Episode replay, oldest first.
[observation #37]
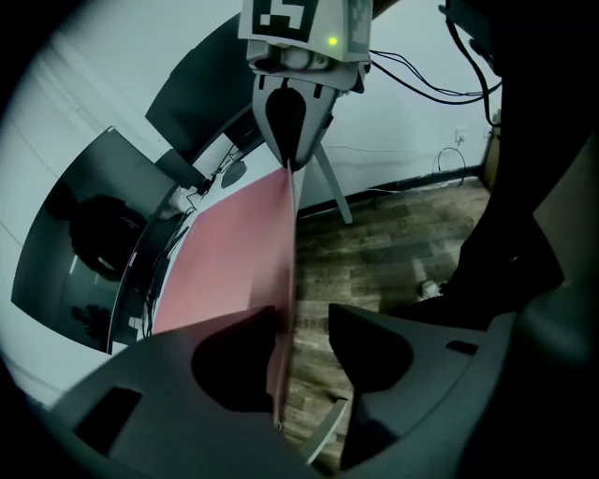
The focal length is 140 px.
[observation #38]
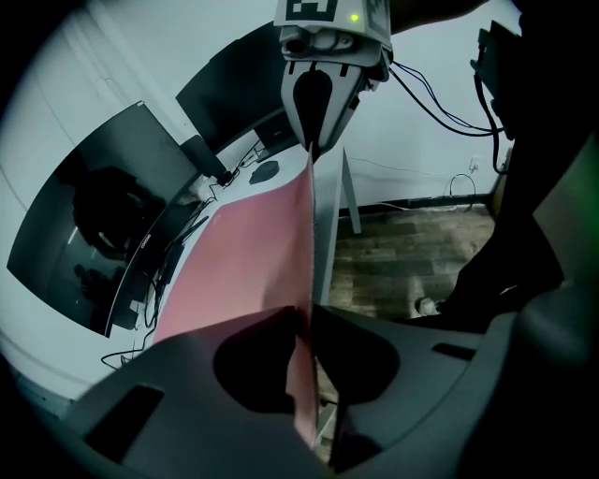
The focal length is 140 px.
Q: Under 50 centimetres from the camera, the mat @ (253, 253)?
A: yes
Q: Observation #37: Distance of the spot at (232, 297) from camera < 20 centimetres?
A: yes
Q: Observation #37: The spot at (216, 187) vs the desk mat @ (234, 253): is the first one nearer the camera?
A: no
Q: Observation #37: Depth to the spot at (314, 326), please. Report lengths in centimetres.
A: It's roughly 77.7 centimetres from the lens.
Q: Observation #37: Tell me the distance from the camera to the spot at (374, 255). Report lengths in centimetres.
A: About 81.3 centimetres.
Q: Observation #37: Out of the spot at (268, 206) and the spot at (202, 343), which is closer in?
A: The spot at (202, 343), by the look of it.
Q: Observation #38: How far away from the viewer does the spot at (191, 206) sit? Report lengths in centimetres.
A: I'd say 48.3 centimetres.
